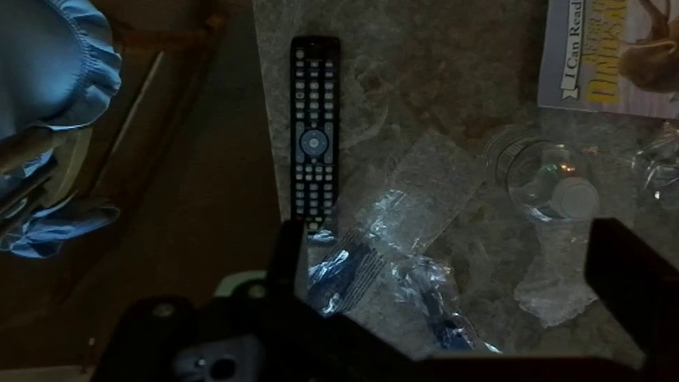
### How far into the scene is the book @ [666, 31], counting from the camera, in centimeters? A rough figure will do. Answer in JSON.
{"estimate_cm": 48}

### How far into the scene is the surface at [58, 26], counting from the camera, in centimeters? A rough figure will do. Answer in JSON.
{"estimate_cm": 64}

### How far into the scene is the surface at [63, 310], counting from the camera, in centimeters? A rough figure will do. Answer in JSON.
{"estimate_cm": 123}

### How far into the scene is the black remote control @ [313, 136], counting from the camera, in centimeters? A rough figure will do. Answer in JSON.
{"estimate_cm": 51}

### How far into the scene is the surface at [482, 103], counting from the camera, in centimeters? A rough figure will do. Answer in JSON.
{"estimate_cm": 52}

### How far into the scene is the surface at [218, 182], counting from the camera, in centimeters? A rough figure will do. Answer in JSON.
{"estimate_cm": 114}

